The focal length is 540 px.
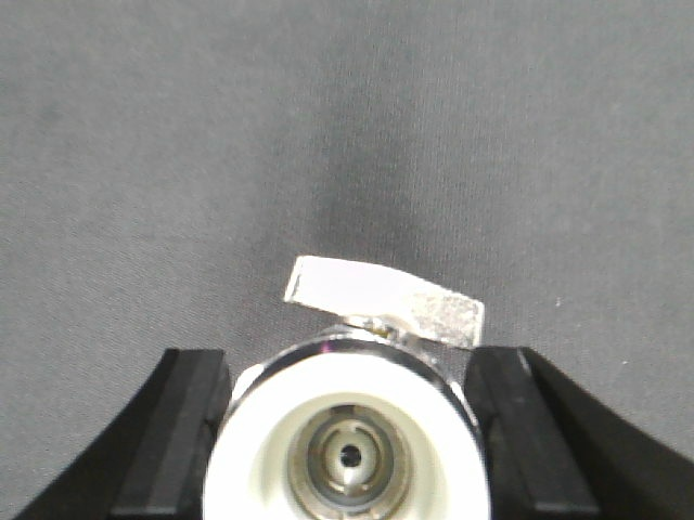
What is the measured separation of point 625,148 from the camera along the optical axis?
0.34m

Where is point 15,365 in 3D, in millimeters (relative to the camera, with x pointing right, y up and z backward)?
(-183, -68, -299)

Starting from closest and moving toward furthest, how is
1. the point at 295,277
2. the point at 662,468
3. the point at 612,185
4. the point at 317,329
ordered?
the point at 662,468
the point at 295,277
the point at 317,329
the point at 612,185

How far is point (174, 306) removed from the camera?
0.31m

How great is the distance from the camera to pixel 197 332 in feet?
1.01

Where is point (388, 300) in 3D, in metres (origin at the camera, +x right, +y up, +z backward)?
(0.011, -0.015, -0.137)

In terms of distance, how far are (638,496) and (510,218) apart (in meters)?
0.27

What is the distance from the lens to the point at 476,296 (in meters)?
0.31

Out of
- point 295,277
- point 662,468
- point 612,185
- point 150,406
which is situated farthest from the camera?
point 612,185

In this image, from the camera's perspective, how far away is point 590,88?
347 mm

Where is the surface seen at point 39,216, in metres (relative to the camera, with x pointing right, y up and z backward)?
(-0.180, 0.016, -0.318)

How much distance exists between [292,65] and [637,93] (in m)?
0.22

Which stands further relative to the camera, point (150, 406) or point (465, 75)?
point (465, 75)

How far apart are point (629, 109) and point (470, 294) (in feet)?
0.53

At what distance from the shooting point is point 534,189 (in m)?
0.33

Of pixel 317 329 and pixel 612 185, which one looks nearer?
pixel 317 329

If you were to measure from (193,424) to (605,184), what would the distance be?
30.9 cm

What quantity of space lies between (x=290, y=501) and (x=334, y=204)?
0.23 m

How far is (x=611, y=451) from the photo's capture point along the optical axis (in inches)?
2.99

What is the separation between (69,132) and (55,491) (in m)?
0.30

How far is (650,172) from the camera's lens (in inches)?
13.12

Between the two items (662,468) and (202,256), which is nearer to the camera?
(662,468)

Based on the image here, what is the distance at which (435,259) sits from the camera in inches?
12.47
